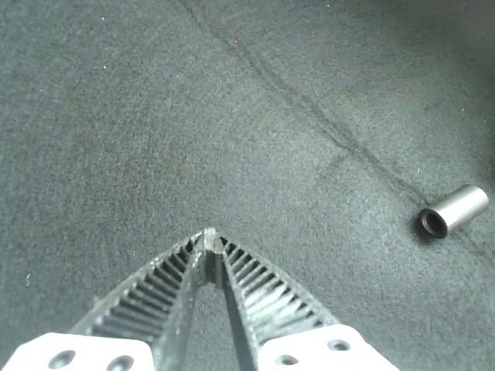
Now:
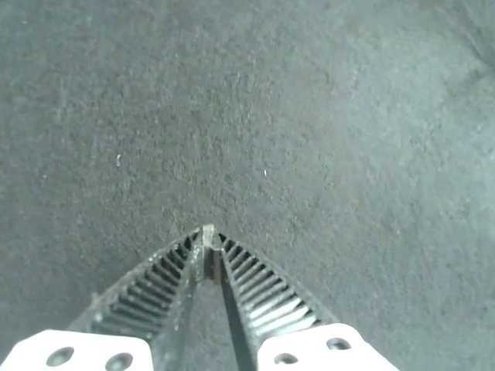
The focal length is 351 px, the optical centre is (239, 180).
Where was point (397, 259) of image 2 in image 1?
hidden
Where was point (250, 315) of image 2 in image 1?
moved
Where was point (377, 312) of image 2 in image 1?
out of view
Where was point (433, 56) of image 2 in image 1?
[302, 149]
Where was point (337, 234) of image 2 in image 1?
hidden
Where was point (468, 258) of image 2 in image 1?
[361, 313]
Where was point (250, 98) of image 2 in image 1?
[157, 203]
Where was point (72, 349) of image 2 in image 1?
on the gripper
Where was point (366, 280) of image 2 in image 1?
hidden
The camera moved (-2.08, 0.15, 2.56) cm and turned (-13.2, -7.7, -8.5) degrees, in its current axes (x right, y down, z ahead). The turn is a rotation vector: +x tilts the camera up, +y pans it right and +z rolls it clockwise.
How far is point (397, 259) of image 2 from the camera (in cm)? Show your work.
In image 1: hidden, so can't triangulate
Depth by eye ≈ 14.6 cm
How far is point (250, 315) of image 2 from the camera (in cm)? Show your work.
In image 1: it moved, so can't triangulate
Depth by eye ≈ 8.4 cm
